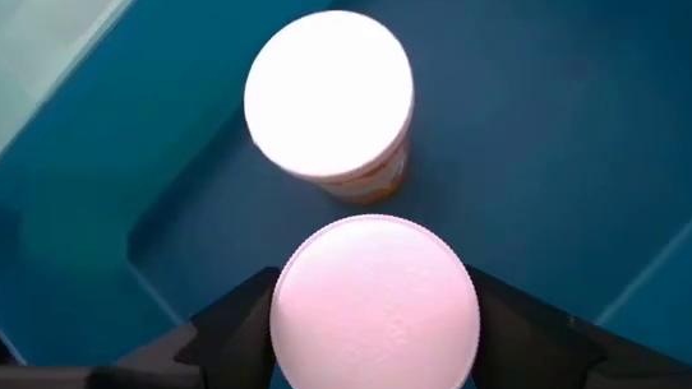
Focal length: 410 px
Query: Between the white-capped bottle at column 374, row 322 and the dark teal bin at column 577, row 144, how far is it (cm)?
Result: Roughly 12.5 cm.
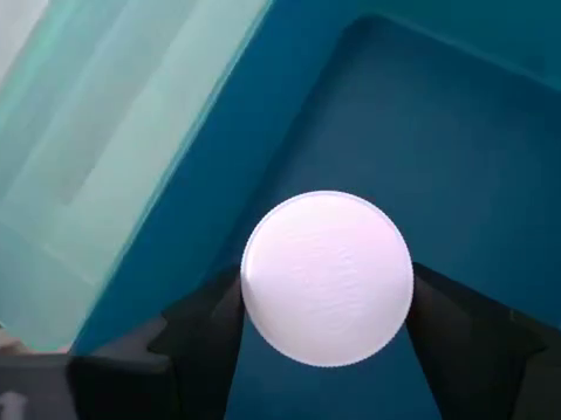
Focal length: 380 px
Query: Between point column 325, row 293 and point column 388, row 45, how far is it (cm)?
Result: Roughly 16.4 cm.
